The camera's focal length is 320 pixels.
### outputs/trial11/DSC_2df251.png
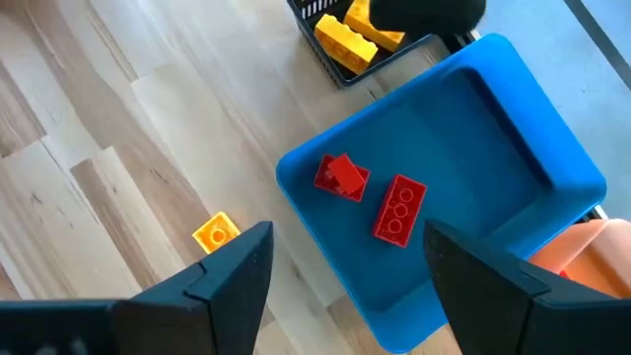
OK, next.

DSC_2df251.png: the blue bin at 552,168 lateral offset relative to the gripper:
24cm right
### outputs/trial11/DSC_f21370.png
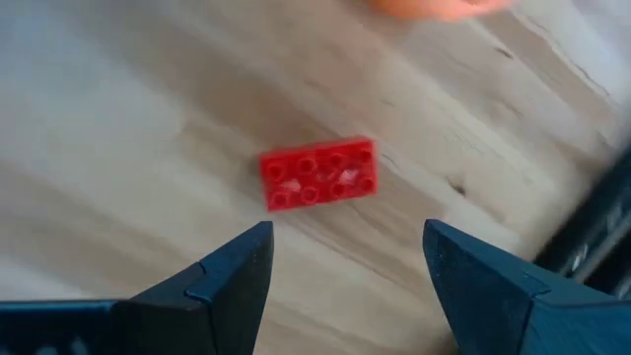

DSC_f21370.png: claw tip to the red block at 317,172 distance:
8cm
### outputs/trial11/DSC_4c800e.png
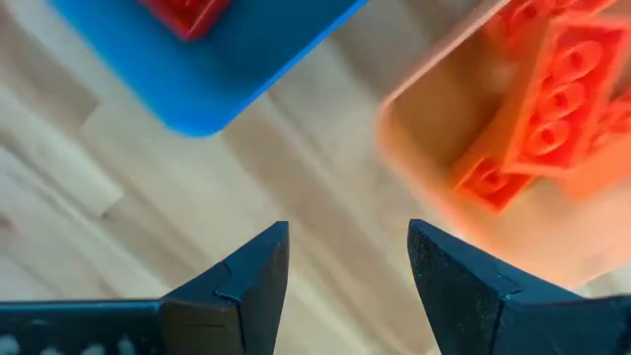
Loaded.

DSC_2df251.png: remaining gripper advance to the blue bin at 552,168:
23cm
